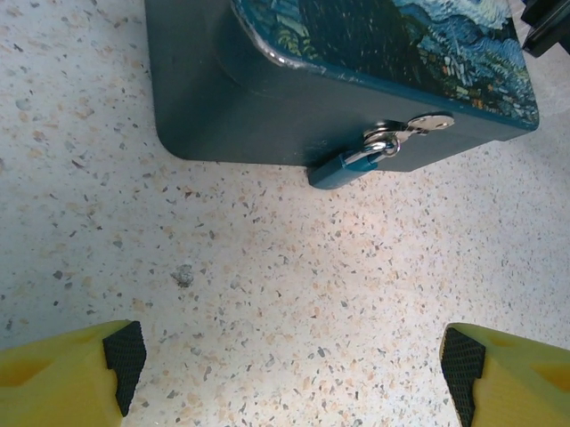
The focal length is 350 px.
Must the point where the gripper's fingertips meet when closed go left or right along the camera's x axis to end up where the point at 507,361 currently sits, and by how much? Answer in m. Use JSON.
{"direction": "right", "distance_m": 0.043}

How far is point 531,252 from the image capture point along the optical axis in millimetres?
308

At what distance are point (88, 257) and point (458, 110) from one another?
0.456ft

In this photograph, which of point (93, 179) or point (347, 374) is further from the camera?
point (347, 374)

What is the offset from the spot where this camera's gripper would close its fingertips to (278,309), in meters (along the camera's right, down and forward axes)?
(-0.004, 0.007, 0.057)

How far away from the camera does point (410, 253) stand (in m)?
0.210

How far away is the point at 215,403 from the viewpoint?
12.6 centimetres

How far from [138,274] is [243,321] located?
4.5 cm

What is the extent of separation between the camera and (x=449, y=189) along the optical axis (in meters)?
0.252

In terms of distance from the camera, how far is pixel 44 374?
65mm

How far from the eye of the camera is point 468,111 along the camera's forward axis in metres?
0.129

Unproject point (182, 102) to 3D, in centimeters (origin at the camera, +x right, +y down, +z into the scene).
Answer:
(-3.4, -3.7, 11.5)

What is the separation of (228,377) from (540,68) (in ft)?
1.761

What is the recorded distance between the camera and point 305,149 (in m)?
0.148

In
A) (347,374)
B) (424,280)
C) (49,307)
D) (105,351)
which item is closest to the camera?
(105,351)

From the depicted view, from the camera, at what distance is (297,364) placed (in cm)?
14.9

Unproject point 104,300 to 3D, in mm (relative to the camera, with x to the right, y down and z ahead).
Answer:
(-60, 29, 114)

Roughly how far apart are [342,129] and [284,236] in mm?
56

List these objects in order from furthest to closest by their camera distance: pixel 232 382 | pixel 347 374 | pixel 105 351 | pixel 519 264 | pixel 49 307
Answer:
pixel 519 264 > pixel 347 374 > pixel 232 382 > pixel 49 307 > pixel 105 351

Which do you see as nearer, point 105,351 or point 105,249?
point 105,351

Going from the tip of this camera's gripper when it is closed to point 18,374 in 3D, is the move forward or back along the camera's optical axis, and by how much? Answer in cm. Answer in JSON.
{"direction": "back", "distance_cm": 2.2}

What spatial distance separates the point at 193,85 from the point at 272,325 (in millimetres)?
98

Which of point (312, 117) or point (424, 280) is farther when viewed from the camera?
point (424, 280)

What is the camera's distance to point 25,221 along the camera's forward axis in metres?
0.107

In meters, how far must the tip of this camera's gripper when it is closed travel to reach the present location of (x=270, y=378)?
0.058

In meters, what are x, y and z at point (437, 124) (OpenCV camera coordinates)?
(0.059, -0.034, 0.133)

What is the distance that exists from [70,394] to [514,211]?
0.346 m
